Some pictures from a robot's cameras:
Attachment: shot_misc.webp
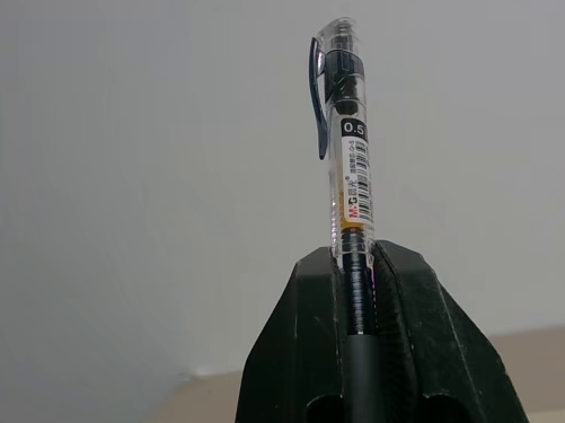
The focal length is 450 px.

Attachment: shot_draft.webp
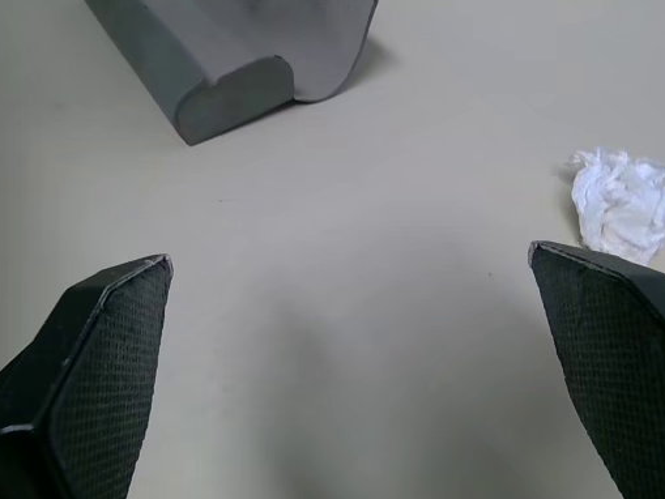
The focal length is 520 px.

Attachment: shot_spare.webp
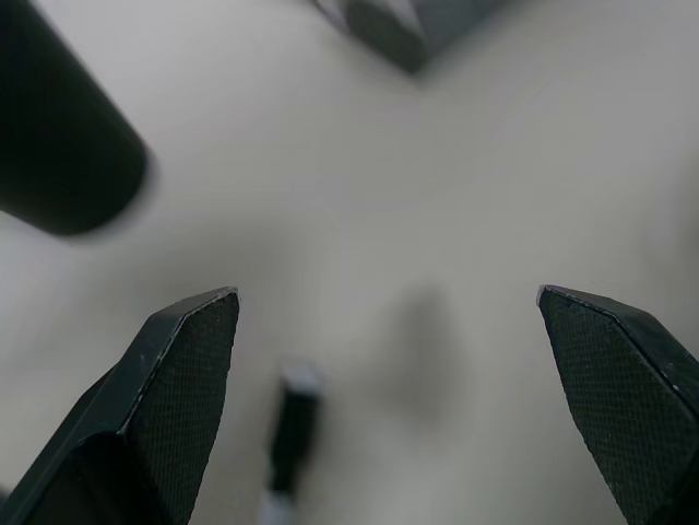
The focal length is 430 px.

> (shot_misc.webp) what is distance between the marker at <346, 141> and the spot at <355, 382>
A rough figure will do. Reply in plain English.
roughly 0.06 metres
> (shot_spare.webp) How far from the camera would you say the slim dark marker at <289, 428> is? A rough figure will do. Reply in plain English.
Somewhere near 0.14 metres.
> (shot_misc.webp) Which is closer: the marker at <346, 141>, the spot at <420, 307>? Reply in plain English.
The spot at <420, 307> is the nearer one.
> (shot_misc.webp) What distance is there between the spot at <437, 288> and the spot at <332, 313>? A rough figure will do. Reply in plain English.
About 0.02 metres apart.
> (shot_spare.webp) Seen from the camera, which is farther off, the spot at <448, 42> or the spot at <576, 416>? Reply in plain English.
The spot at <448, 42>, I'd say.
